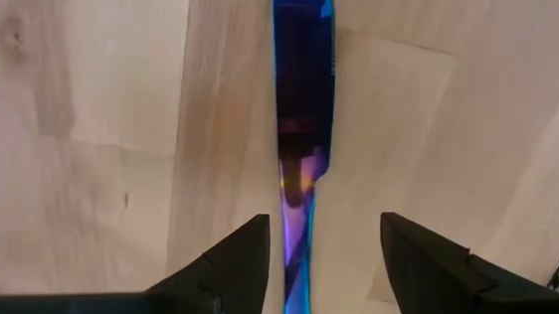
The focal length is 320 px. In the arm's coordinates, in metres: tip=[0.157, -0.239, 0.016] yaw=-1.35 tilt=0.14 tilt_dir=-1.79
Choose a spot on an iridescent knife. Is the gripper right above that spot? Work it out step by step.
Iridescent knife: pixel (302, 141)
Where the gripper would land: (315, 205)
Gap right in the picture ≈ -0.005 m
Gap up in the picture ≈ 0.027 m
Picture right, in the arm's axes = (cos(yaw), sin(yaw)) = (cos(-1.35), sin(-1.35)) = (0.219, -0.976)
Picture up, in the arm's axes = (-sin(yaw), cos(yaw)) = (0.976, 0.219)
Move = gap right × picture right + gap up × picture up = -0.005 × (0.219, -0.976) + 0.027 × (0.976, 0.219) = (0.025, 0.011) m
Target = tip + move = (0.157, -0.239) + (0.025, 0.011) = (0.182, -0.228) m
Distance to move = √(0.025² + 0.011²) = 0.027 m
Lined up (within 0.02 m)? 0.027 ≥ 0.02, so no
